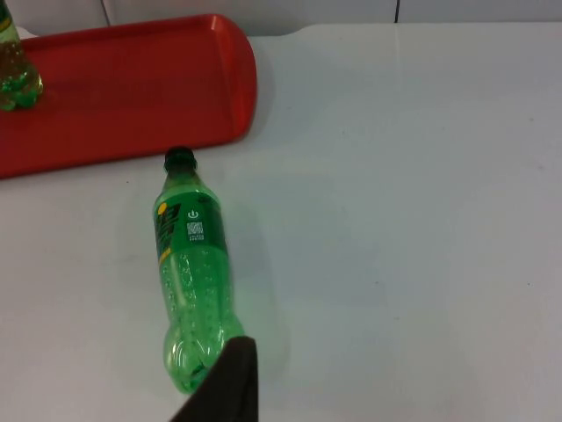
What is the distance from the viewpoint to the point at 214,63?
67.4 cm

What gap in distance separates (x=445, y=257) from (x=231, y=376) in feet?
1.353

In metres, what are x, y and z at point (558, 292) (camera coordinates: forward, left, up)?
(0.448, -0.231, -0.055)

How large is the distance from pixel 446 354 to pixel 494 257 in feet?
0.358

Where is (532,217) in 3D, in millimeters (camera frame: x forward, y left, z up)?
(499, -233, 8)

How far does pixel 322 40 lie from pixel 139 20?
0.255 metres

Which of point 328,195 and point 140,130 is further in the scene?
point 140,130

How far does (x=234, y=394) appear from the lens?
0.087 metres

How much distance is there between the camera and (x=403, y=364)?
41.5 cm

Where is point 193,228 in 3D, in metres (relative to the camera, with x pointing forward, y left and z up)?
(0.432, 0.070, -0.001)

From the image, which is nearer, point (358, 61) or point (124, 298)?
point (124, 298)

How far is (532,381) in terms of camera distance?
0.401 metres

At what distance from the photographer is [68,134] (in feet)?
1.972

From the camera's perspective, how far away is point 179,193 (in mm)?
458

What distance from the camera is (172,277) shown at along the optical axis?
1.352 feet

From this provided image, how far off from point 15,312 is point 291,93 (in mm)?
377

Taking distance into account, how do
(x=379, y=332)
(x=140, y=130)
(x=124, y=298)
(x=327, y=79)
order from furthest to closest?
(x=327, y=79)
(x=140, y=130)
(x=124, y=298)
(x=379, y=332)

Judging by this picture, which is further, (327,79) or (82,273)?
(327,79)

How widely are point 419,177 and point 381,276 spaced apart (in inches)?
5.08

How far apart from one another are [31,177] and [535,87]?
1.857 ft

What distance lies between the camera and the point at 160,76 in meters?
0.662

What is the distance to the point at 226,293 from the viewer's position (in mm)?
415

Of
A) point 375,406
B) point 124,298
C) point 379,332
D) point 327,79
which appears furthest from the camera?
point 327,79
